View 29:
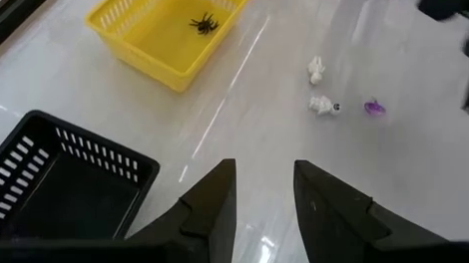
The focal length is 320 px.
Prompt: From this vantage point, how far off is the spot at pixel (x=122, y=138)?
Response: Close to 0.309m.

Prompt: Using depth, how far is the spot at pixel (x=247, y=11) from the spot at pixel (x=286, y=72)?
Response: Roughly 0.097m in a straight line.

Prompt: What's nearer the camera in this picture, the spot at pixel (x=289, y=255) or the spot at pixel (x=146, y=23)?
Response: The closer one is the spot at pixel (x=289, y=255).

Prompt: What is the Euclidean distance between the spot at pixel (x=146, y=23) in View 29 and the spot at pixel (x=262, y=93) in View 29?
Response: 0.153m

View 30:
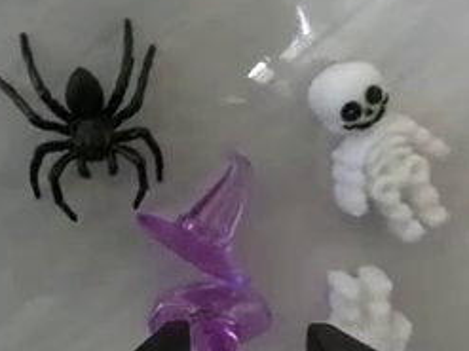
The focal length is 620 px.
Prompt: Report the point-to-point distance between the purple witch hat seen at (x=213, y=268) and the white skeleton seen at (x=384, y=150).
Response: Close to 0.037m.

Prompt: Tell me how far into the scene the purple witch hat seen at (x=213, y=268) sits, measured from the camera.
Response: Estimated at 0.113m.

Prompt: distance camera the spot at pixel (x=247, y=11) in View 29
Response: The depth is 0.398m.

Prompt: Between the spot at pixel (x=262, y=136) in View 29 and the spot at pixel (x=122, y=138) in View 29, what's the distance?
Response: About 0.137m apart.

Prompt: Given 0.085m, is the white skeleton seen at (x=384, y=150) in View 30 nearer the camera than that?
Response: no

